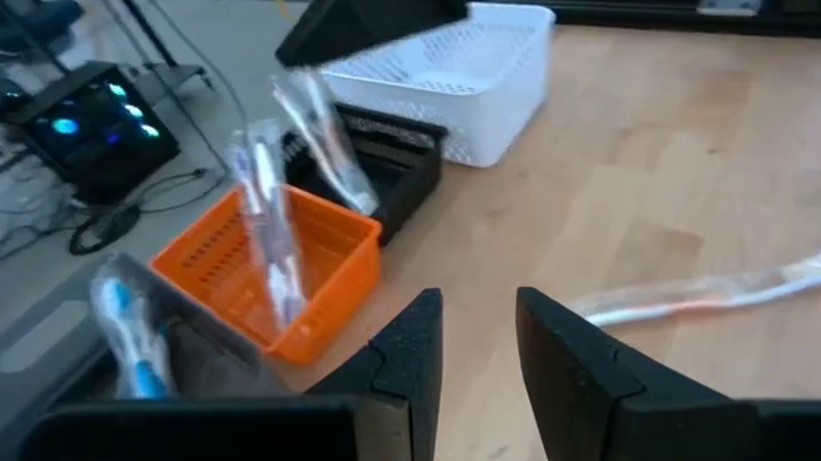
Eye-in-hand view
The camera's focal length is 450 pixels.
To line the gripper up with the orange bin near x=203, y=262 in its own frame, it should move 20 centimetres left and 9 centimetres down.
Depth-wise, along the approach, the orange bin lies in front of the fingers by 22 centimetres.
